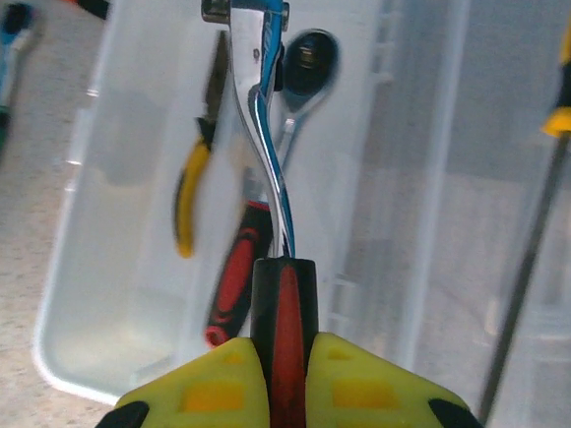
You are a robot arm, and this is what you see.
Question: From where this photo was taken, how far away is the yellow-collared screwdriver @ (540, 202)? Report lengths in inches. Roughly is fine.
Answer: 9in.

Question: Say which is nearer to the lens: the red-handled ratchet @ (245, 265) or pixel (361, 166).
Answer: The red-handled ratchet @ (245, 265).

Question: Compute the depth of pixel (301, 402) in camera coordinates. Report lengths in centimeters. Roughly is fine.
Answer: 6cm.

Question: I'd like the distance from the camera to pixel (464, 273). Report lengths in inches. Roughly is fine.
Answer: 9in.

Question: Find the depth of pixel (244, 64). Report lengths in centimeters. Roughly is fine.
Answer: 10cm.

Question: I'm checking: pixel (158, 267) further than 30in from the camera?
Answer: No.

